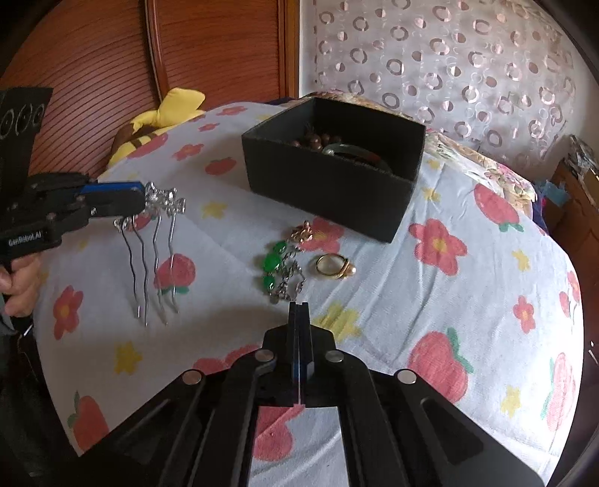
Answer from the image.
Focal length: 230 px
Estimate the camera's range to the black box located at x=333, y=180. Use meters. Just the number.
0.143
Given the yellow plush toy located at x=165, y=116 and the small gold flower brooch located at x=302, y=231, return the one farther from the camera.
yellow plush toy
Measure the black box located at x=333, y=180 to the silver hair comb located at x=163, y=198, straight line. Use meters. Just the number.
0.116
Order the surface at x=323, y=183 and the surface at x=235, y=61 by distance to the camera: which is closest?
surface at x=323, y=183
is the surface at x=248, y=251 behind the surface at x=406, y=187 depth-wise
Yes
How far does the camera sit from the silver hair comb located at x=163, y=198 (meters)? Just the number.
0.137
